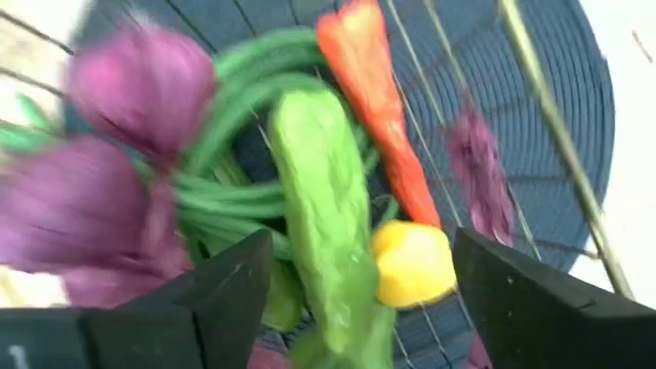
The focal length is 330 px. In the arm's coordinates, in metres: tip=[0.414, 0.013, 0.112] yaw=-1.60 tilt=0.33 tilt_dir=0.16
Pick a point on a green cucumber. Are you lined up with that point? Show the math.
Green cucumber: at (326, 231)
Spot straight below the gripper: (358, 221)
Error right in the picture ≈ -0.015 m
Error up in the picture ≈ -0.004 m
Picture right, in the arm's axes = (cos(yaw), sin(yaw)) = (cos(-1.60), sin(-1.60)) = (-0.029, -1.000)
Picture up, in the arm's axes = (-sin(yaw), cos(yaw)) = (1.000, -0.029)
Move = error right × picture right + error up × picture up = -0.015 × (-0.029, -1.000) + (-0.004) × (1.000, -0.029) = (-0.004, 0.015) m
Target = tip + move = (0.414, 0.013) + (-0.004, 0.015) = (0.410, 0.028) m
Length of the move = √((-0.004)² + 0.015²) = 0.016 m
Lined up (within 0.02 m)? 0.016 < 0.02, so yes
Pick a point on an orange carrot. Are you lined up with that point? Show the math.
Orange carrot: at (371, 97)
Spot straight below the gripper: (358, 221)
Error right in the picture ≈ 0.006 m
Error up in the picture ≈ 0.062 m
Picture right, in the arm's axes = (cos(yaw), sin(yaw)) = (cos(-1.60), sin(-1.60)) = (-0.029, -1.000)
Picture up, in the arm's axes = (-sin(yaw), cos(yaw)) = (1.000, -0.029)
Move = error right × picture right + error up × picture up = 0.006 × (-0.029, -1.000) + 0.062 × (1.000, -0.029) = (0.062, -0.008) m
Target = tip + move = (0.414, 0.013) + (0.062, -0.008) = (0.476, 0.005) m
Length of the move = √(0.062² + (-0.008)²) = 0.063 m
Lined up (within 0.02 m)? 0.063 ≥ 0.02, so no
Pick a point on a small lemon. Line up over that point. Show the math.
Small lemon: at (412, 262)
Spot straight below the gripper: (358, 221)
Error right in the picture ≈ 0.028 m
Error up in the picture ≈ -0.023 m
Picture right, in the arm's axes = (cos(yaw), sin(yaw)) = (cos(-1.60), sin(-1.60)) = (-0.029, -1.000)
Picture up, in the arm's axes = (-sin(yaw), cos(yaw)) = (1.000, -0.029)
Move = error right × picture right + error up × picture up = 0.028 × (-0.029, -1.000) + (-0.023) × (1.000, -0.029) = (-0.024, -0.027) m
Target = tip + move = (0.414, 0.013) + (-0.024, -0.027) = (0.390, -0.014) m
Length of the move = √((-0.024)² + (-0.027)²) = 0.036 m
Lined up already (within 0.02 m)? 0.036 ≥ 0.02, so no
